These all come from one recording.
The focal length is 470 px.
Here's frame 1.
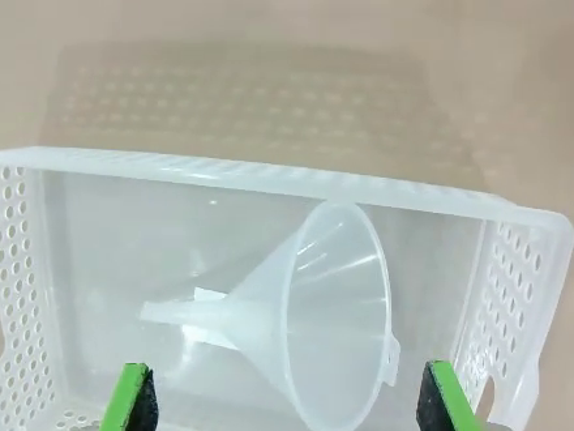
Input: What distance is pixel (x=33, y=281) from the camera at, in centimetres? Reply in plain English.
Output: I'd estimate 27.5 centimetres.
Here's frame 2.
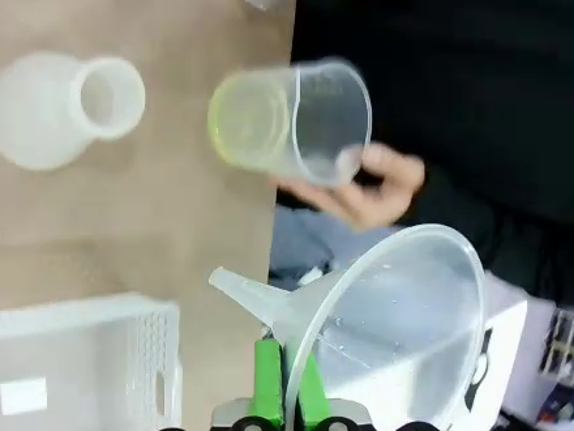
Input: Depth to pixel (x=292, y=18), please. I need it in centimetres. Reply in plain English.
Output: Roughly 57.1 centimetres from the viewpoint.
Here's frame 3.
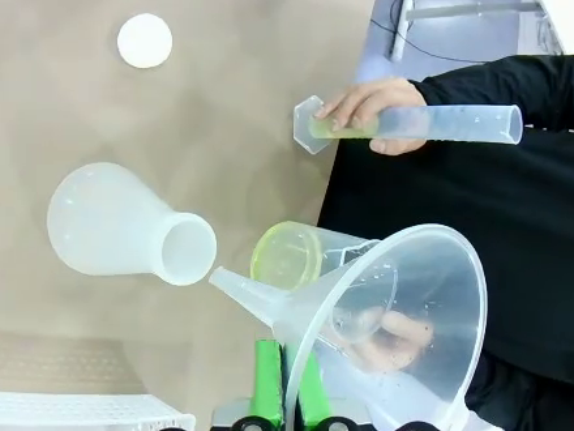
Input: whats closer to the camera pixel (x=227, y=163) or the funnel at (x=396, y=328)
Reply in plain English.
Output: The funnel at (x=396, y=328) is the nearer one.
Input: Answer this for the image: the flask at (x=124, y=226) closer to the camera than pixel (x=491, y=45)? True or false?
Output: true
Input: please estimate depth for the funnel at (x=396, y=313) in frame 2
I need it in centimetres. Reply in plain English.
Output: Depth: 18.6 centimetres.
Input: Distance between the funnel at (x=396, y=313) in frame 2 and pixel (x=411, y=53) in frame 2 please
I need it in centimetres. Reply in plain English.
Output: Roughly 41.1 centimetres.
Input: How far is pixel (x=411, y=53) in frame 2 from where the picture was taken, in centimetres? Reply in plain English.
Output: Roughly 51.4 centimetres.
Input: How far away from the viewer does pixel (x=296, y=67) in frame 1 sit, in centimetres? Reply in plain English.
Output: Approximately 22.3 centimetres.
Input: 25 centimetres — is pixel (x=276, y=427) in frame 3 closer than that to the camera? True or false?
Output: true
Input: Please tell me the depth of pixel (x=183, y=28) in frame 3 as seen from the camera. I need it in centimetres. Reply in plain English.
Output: The depth is 45.9 centimetres.
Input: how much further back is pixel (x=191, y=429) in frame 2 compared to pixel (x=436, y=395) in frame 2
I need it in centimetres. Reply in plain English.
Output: About 36.6 centimetres further away.
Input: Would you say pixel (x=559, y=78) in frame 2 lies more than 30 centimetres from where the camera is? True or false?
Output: true
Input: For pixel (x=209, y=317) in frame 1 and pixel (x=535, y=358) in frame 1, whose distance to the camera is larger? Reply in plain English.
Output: Pixel (x=209, y=317) in frame 1 is farther.
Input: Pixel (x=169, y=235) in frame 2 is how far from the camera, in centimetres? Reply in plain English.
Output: It's about 49.5 centimetres away.
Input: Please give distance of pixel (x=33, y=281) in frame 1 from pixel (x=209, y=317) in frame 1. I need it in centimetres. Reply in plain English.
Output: Around 12.2 centimetres.
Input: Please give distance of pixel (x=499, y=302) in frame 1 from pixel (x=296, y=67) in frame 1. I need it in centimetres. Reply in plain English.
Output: Somewhere around 14.6 centimetres.
